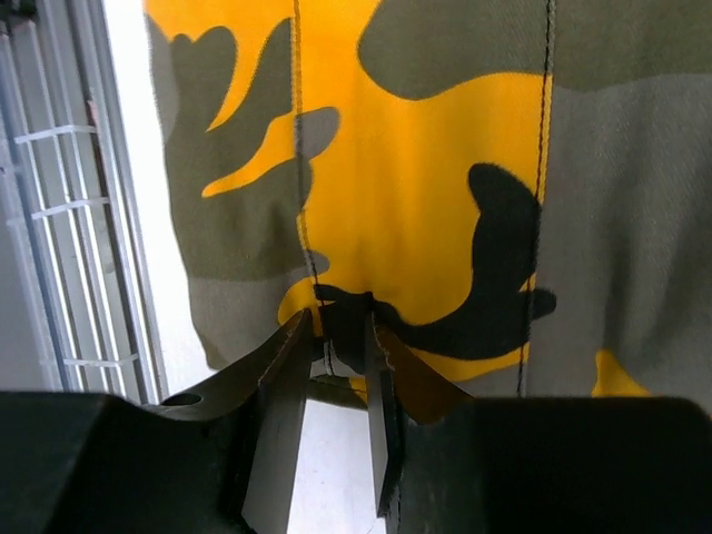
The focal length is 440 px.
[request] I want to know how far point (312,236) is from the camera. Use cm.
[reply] approx. 13.4 cm
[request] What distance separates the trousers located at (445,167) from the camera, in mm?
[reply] approx. 114 mm
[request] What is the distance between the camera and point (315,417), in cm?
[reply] approx. 20.3 cm
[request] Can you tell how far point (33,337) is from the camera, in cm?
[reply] approx. 31.9 cm
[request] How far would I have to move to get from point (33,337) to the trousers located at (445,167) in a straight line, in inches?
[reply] approx. 13.4 in
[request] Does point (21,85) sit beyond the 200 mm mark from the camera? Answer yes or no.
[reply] yes
